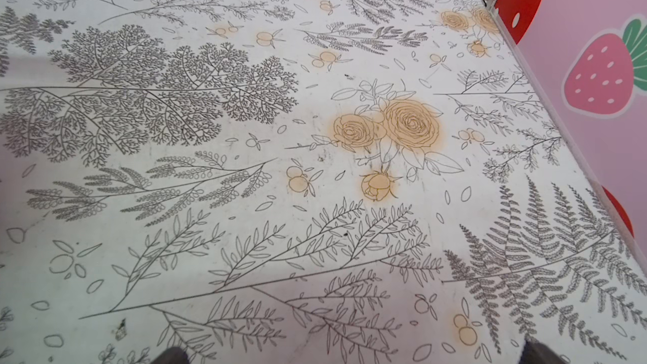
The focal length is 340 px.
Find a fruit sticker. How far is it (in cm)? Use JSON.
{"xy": [625, 63], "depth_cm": 28.8}
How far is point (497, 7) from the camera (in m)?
0.42
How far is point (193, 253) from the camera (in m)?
0.16
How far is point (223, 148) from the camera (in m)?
0.19
